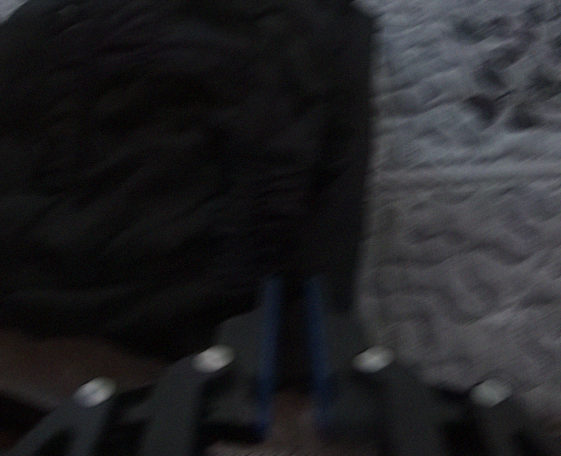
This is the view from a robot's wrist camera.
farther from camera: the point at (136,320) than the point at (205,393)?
yes
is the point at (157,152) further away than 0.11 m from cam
yes
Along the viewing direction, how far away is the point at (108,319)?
The point at (108,319) sits about 0.148 m away.
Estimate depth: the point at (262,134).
Roughly 0.143 m.
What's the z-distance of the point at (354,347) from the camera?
Close to 0.089 m.
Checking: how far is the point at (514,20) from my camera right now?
0.195 m from the camera.
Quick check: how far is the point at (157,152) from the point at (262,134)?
0.047 m or so.
